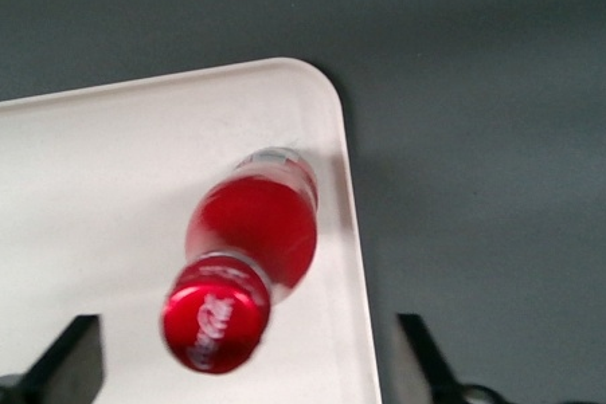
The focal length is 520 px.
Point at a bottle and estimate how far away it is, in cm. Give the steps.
Location: (251, 228)
Endpoints: (188, 223), (289, 291)
Span in pixels = √((289 − 188)² + (291 − 223)²) = 122 px
Actual span ≈ 4.8 cm
Depth = focal length × actual span / span in pixels = 520 × 4.8 / 122 = 20.5 cm
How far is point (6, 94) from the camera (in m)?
0.302
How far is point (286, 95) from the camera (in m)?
0.292
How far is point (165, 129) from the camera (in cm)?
29.8
